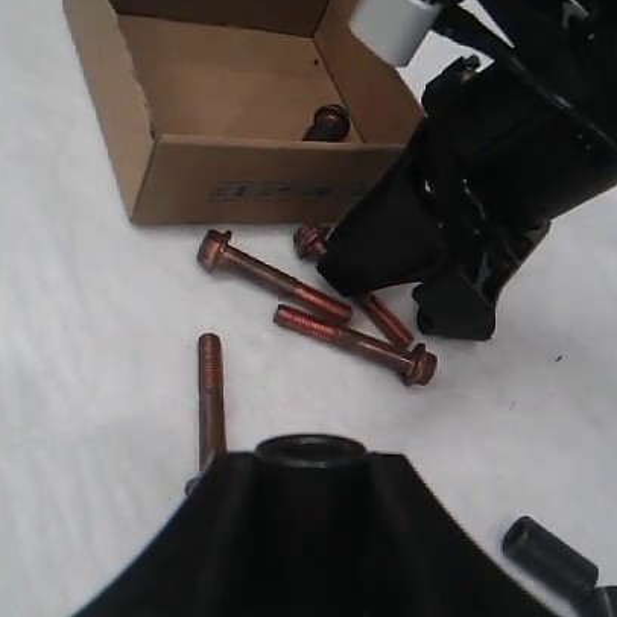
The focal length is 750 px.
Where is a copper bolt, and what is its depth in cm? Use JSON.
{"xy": [415, 367], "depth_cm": 32.7}
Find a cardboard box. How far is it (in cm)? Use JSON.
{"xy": [208, 67], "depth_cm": 40.3}
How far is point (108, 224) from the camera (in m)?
0.32
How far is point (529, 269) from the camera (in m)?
0.41
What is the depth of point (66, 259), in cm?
30.2
